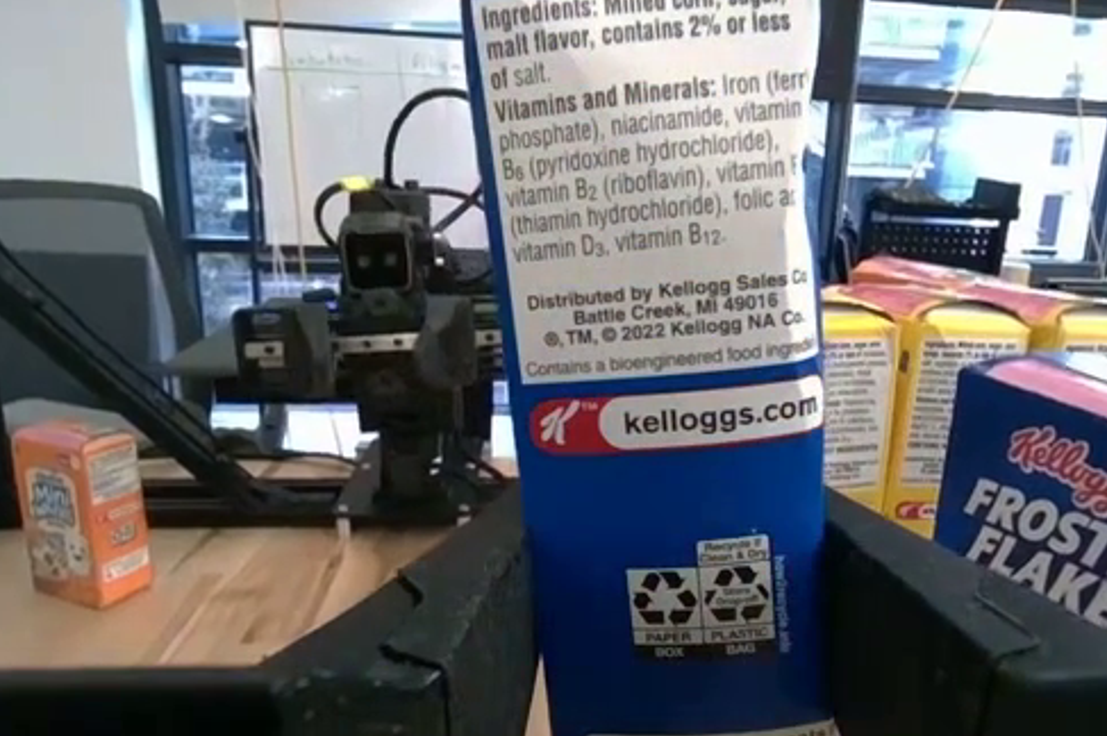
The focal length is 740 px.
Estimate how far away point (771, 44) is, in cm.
7.7
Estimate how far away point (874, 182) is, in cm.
364.2
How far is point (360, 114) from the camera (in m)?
3.048
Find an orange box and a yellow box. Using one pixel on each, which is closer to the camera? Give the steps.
Orange box: pixel (76, 462), depth: about 50.0 cm
Yellow box: pixel (858, 328), depth: about 22.6 cm
Comparison: 22.6 < 50.0
Answer: yellow box
